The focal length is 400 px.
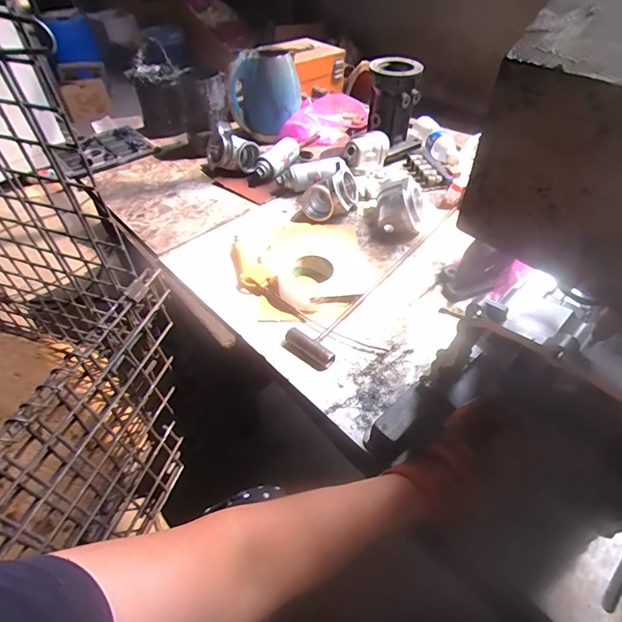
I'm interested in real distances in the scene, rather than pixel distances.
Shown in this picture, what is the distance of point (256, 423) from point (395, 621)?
1.648 ft

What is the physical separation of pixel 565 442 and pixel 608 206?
0.29 m

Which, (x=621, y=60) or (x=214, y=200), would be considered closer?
(x=621, y=60)

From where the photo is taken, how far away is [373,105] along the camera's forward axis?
1.02m

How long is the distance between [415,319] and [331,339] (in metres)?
0.15

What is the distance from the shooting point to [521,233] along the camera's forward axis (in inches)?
9.63

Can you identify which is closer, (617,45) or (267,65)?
(617,45)

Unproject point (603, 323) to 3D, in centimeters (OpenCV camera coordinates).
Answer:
(24.0, 1.0, 32.4)

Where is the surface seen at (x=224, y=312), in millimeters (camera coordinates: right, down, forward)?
(-149, 3, 680)

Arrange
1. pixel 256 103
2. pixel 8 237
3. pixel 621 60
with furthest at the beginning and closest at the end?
pixel 256 103, pixel 8 237, pixel 621 60

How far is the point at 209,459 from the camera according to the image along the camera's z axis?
89.1 cm

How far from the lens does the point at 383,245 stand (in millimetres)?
804

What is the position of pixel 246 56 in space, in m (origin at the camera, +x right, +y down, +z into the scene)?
(-0.164, -0.643, 1.001)

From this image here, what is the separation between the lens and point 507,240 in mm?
255

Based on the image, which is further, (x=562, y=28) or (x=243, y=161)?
(x=243, y=161)

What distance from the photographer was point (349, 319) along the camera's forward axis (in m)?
0.66

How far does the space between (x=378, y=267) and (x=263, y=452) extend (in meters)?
0.57

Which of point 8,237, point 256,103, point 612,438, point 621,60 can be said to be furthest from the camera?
point 256,103

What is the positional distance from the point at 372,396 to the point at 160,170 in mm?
811

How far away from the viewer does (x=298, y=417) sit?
1104mm

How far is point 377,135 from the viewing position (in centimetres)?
96.6

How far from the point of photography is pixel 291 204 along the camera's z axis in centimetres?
91.6

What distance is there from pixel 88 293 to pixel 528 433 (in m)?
0.80
